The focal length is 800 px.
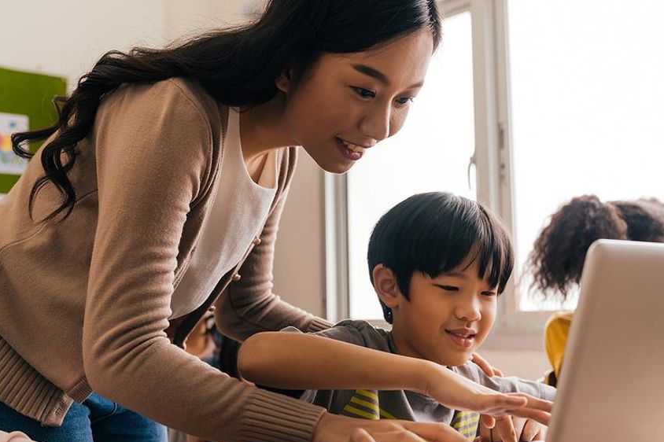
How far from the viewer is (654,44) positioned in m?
2.41

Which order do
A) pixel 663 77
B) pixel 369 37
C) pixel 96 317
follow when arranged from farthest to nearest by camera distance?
pixel 663 77, pixel 369 37, pixel 96 317

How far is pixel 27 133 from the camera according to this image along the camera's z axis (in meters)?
1.07

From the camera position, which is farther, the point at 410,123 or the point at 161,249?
the point at 410,123

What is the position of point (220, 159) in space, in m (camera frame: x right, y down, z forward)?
(-0.13, -0.07, 0.92)

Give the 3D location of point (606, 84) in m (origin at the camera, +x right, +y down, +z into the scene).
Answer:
(0.86, -0.43, 2.52)

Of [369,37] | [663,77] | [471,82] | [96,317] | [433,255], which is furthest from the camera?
[471,82]

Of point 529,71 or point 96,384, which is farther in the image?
point 529,71

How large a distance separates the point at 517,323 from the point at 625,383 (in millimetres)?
2060

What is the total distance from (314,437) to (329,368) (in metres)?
0.12

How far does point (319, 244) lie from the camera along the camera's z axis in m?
3.41

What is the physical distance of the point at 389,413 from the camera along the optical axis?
111cm

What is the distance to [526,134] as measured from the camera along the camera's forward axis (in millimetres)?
2749

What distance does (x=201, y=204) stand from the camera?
3.05 feet

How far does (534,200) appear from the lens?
271 centimetres

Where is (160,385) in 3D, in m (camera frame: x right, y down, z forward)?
(-0.16, 0.16, 0.75)

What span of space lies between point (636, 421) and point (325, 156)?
0.52 m

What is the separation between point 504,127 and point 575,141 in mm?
274

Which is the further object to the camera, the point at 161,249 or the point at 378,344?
the point at 378,344

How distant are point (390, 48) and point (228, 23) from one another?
271 mm

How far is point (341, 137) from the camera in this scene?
39.7 inches

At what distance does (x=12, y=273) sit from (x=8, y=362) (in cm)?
11

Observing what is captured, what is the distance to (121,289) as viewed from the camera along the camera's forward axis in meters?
0.78
